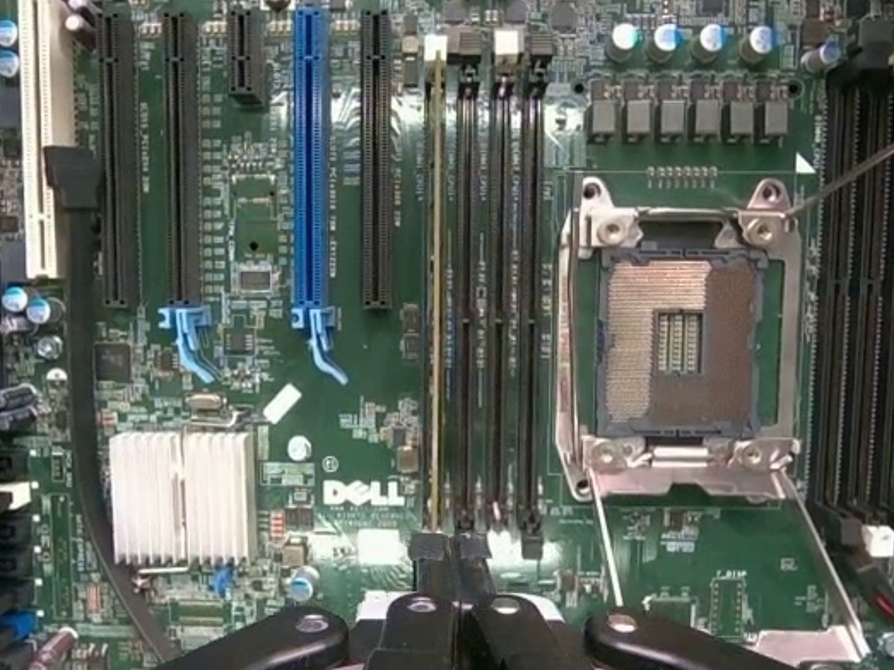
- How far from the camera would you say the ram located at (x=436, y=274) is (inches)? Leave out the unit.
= 8.2
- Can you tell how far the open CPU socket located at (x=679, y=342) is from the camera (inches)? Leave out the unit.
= 8.4
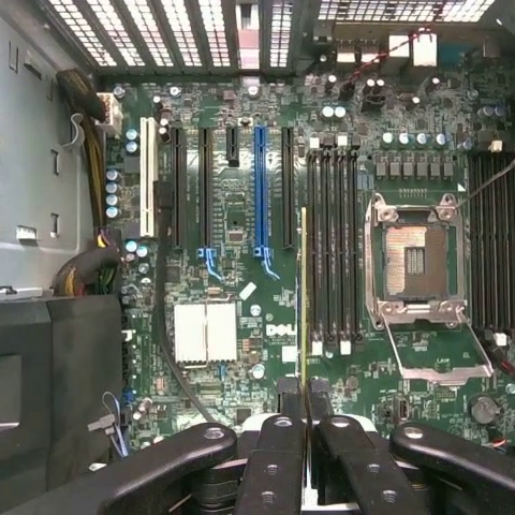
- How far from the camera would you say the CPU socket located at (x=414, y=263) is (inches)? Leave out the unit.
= 12.6
